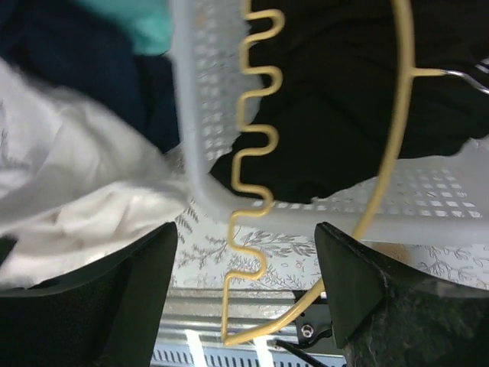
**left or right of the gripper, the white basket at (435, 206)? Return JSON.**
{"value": "right"}

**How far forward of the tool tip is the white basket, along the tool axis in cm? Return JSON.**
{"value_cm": 4.7}

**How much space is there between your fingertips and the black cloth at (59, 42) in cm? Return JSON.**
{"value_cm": 29.0}

